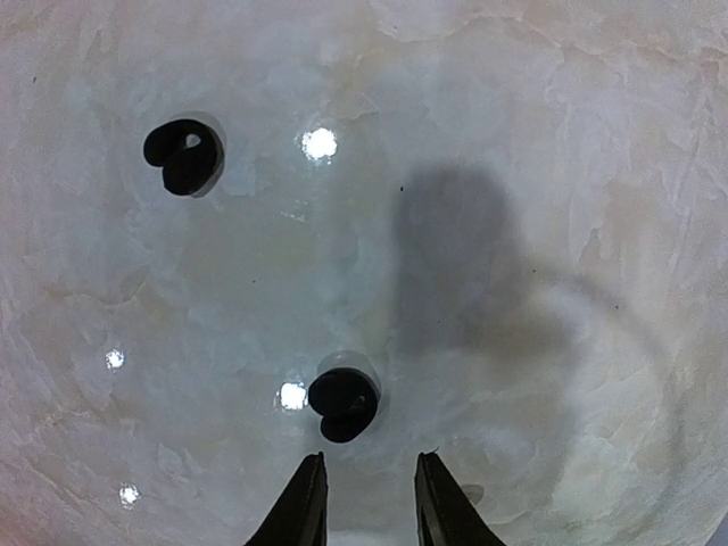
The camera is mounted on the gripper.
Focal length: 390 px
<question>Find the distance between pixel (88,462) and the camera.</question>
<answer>~15.2cm</answer>
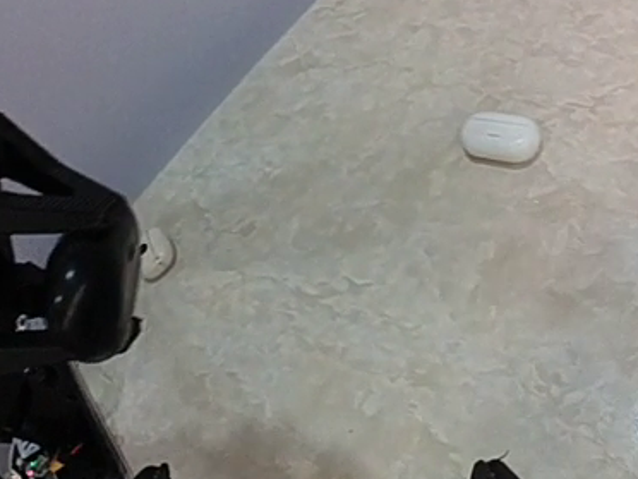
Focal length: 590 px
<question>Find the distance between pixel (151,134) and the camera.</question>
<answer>~69.2cm</answer>
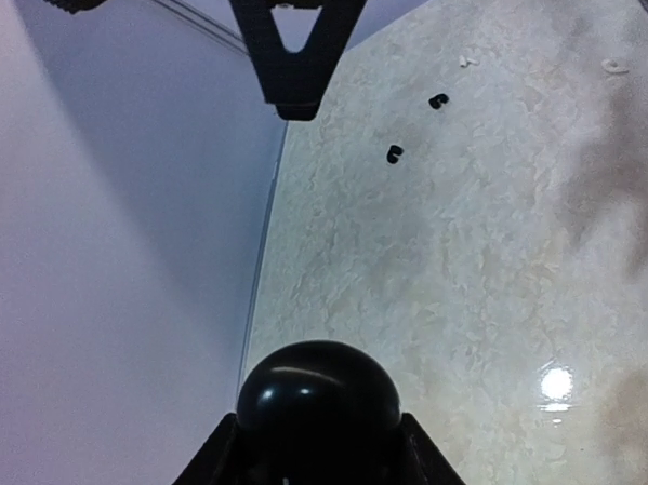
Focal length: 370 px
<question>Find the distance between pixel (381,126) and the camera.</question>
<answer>~55.6cm</answer>
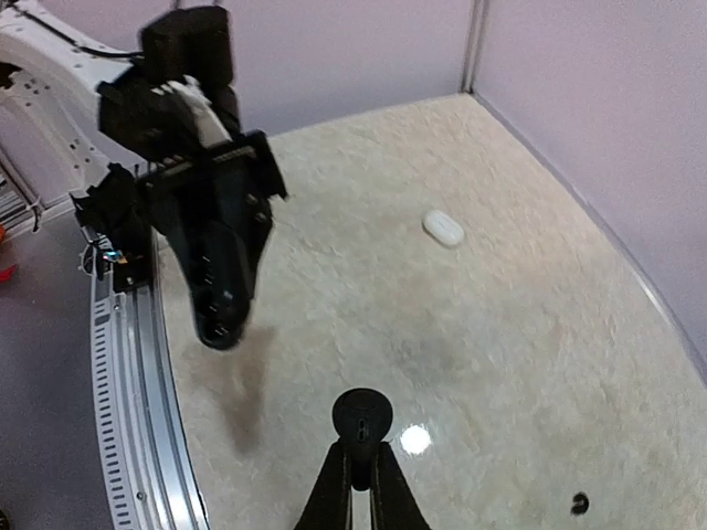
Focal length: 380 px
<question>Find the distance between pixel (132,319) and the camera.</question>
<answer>~47.7cm</answer>
